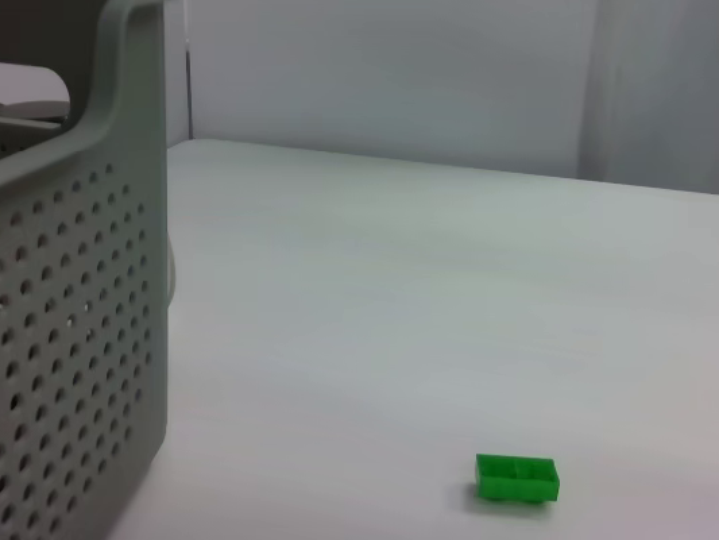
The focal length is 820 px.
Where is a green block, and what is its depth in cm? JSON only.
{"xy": [503, 478], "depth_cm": 32.7}
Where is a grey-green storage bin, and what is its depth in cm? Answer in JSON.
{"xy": [39, 235], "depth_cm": 23.5}
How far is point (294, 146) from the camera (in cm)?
82.6
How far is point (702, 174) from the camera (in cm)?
74.9
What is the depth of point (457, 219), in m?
0.636
